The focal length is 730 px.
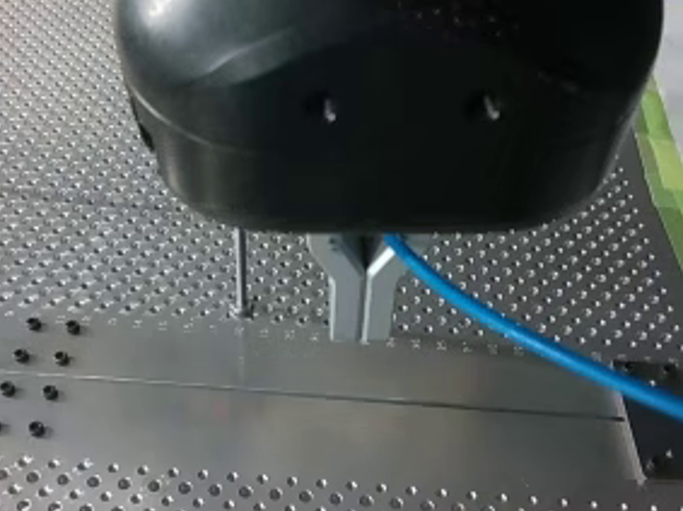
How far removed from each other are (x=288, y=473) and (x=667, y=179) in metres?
0.493

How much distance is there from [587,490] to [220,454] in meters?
0.251

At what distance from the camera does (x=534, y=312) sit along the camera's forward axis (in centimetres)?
61.1

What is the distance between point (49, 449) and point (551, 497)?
1.121 ft

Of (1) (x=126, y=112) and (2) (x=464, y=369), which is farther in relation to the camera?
(1) (x=126, y=112)

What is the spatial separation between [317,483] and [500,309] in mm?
218

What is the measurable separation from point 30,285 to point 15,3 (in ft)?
1.561

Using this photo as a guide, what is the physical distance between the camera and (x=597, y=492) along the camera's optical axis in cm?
50.2

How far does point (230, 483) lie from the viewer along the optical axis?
0.484 metres

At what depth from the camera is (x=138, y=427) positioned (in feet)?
1.661

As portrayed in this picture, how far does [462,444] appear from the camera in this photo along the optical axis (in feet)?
1.701

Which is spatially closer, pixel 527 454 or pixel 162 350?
pixel 527 454

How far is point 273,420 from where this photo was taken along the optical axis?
52.0 centimetres

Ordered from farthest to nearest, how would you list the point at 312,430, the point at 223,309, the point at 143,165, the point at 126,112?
the point at 126,112 → the point at 143,165 → the point at 223,309 → the point at 312,430

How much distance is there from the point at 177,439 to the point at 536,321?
0.301 m

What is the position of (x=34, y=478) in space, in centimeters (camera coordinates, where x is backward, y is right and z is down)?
(-47.6, -20.4, 14.9)

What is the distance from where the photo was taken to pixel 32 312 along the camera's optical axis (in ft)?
1.871

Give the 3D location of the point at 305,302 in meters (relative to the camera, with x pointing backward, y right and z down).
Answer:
(-0.601, -0.030, 0.039)

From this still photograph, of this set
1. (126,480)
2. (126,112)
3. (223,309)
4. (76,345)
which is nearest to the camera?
(126,480)

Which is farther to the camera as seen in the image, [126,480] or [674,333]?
[674,333]

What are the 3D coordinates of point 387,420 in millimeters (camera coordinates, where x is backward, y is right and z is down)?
(-527, 33, 119)

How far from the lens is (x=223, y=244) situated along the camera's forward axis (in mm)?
638

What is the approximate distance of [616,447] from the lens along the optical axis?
52.9 centimetres
